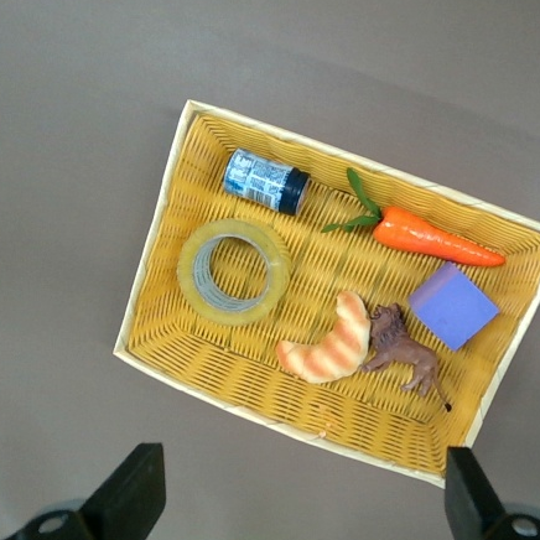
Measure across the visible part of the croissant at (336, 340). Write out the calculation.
Physical size ~ 10.3 cm
Opposite edges: (295, 374), (367, 316)
Size in pixels = sqrt((367 - 295)**2 + (374 - 316)**2) = 92 px
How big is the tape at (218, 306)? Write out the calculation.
Physical size ~ 11.5 cm
Opposite edges: (177, 272), (289, 272)
Size in pixels = 289 - 177 = 112 px
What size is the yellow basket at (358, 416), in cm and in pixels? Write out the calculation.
Physical size ~ 38.0 cm
Opposite edges: (149, 234), (508, 362)
Size in pixels = sqrt((508 - 149)**2 + (362 - 234)**2) = 381 px
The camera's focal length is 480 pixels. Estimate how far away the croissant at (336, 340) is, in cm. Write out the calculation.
Depth = focal length * physical size / size in pixels = 480 * 10.3 / 92 = 53.7 cm
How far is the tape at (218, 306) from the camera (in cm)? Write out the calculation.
Depth = focal length * physical size / size in pixels = 480 * 11.5 / 112 = 49.3 cm
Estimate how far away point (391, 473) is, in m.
0.57
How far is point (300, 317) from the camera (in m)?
0.55
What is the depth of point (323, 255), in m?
0.53
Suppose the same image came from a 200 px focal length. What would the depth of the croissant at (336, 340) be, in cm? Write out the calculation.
Depth = focal length * physical size / size in pixels = 200 * 10.3 / 92 = 22.4 cm
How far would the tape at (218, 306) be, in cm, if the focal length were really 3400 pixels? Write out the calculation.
Depth = focal length * physical size / size in pixels = 3400 * 11.5 / 112 = 349.1 cm
